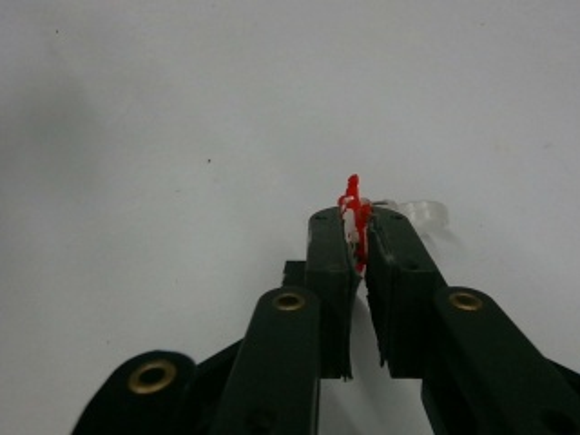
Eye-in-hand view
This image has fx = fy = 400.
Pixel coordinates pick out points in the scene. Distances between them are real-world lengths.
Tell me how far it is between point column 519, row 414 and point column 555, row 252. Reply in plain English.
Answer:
They're about 9.7 cm apart.
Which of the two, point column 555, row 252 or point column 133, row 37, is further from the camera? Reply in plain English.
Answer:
It's point column 133, row 37.
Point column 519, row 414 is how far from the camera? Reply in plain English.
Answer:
Close to 4.4 cm.
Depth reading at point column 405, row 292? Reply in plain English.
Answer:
6.9 cm.
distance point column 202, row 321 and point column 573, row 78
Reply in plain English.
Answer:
It's about 18.6 cm.
